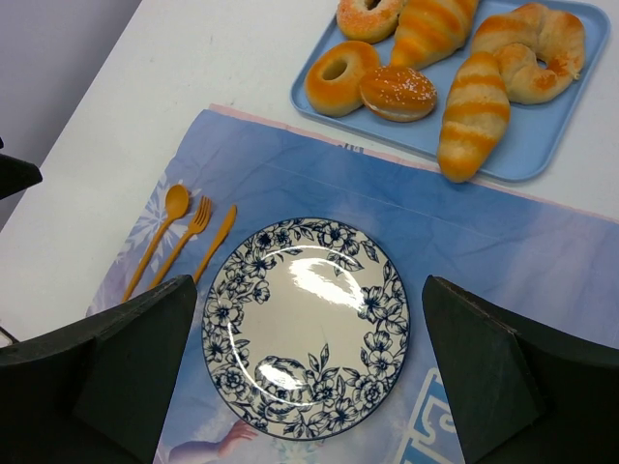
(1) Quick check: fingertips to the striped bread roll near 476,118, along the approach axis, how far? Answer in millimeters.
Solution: 231
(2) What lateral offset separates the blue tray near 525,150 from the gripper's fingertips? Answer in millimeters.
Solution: right 221
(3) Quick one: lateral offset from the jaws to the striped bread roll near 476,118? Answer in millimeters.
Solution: right 158
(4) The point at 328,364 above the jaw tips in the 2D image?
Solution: no
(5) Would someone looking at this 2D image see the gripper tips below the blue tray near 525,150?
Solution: yes
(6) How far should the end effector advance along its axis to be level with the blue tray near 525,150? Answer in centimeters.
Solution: 23.3
